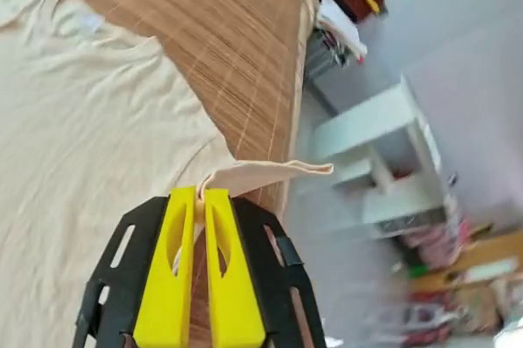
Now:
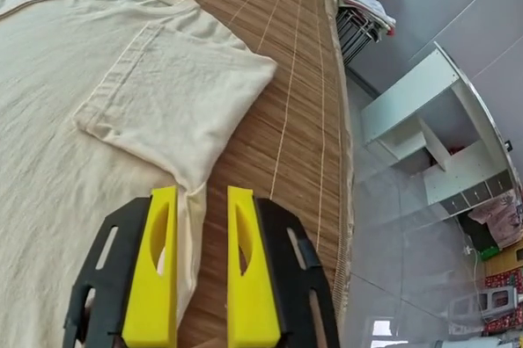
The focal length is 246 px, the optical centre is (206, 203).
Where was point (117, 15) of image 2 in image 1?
[72, 64]
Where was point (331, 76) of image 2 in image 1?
[282, 133]
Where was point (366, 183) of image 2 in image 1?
[306, 196]
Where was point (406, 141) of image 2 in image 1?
[352, 165]
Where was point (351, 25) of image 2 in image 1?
[322, 46]
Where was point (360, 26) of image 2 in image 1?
[330, 49]
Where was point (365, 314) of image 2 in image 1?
hidden
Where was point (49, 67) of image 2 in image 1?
[0, 140]
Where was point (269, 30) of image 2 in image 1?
[231, 78]
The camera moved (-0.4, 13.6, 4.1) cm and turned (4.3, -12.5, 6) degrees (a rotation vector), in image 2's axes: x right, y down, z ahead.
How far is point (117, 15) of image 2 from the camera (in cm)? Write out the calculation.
Same point in image 1: (72, 64)
Lens distortion: too large to triangulate
Depth ≈ 31.9 cm
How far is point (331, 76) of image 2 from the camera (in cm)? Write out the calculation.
Same point in image 1: (282, 133)
Lens distortion: too large to triangulate
Depth ≈ 47.8 cm
